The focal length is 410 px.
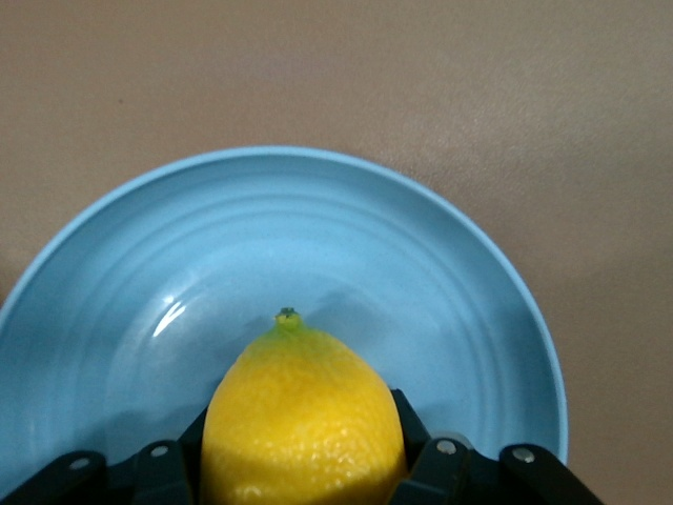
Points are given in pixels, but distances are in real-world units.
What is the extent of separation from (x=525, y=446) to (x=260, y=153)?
0.113m

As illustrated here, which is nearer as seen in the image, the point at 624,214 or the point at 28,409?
the point at 28,409

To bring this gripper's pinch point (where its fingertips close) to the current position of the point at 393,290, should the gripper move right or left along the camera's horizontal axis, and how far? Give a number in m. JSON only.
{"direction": "right", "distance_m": 0.030}

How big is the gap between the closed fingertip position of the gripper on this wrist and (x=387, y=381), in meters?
0.035

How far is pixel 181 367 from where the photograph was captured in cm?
14.6

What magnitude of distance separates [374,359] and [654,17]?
0.553 ft

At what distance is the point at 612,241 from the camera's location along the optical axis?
158 millimetres

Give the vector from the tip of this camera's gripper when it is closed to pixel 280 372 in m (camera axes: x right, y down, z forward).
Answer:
(-0.005, -0.027, -0.053)

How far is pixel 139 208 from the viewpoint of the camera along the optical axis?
13.1 cm

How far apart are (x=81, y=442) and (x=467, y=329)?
141mm

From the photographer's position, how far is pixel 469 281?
0.140m

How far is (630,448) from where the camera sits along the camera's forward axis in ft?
0.531

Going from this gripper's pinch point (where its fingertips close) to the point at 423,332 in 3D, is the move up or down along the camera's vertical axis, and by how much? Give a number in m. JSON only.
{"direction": "up", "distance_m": 0.031}

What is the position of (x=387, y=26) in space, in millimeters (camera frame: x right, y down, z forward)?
(18, -85, 152)

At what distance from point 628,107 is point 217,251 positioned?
16.5cm

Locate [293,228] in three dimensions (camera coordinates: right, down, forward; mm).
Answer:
(-16, -9, 142)

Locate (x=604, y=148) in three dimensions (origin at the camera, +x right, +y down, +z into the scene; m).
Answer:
(0.103, -0.041, 0.157)

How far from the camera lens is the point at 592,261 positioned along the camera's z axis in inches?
6.24

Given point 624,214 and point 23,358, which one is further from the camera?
point 624,214

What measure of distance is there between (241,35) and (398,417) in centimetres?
14.3

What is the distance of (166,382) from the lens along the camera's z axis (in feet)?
0.478

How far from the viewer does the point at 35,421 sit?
0.135 metres

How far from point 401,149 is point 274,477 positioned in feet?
0.379

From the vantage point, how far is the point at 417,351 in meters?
0.148
